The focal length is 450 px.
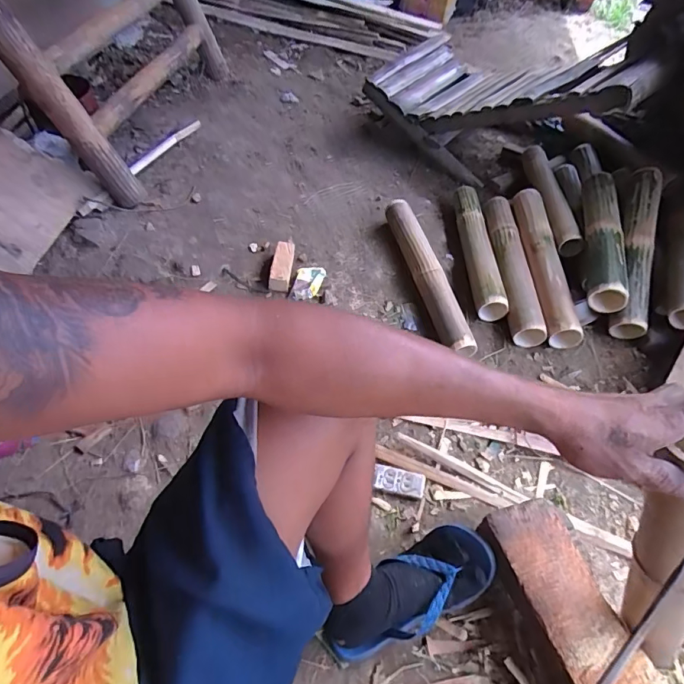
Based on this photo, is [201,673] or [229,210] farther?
[229,210]

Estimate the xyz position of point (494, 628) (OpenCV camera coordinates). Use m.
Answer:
(0.218, 0.410, 0.647)

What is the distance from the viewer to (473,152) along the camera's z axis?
5.429 feet

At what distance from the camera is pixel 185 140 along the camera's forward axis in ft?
4.855

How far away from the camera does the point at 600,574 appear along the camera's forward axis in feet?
2.348

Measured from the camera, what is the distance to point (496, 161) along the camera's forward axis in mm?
1585

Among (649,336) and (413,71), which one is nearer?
(649,336)

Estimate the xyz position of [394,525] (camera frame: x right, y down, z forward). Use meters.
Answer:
(0.088, 0.310, 0.768)

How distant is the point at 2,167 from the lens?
1.099 meters

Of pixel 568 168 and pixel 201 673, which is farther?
pixel 568 168

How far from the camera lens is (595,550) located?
0.738 meters

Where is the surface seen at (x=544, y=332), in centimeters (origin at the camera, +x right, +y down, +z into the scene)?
(44.7, -2.1, 99.7)

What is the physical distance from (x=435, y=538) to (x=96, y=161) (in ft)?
3.872

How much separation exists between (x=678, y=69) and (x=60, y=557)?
184.1 centimetres

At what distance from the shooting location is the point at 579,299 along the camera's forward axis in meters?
1.147

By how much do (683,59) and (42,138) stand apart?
5.931 ft

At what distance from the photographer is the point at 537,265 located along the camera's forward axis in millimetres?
1087

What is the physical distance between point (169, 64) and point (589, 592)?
173.7cm

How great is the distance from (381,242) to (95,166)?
0.773 meters

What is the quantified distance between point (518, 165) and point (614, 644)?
139.0cm

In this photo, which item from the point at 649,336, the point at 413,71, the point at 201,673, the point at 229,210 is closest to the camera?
the point at 201,673

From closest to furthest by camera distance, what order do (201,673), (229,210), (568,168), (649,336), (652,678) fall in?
(201,673) < (652,678) < (649,336) < (229,210) < (568,168)

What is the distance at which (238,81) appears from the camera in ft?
6.269
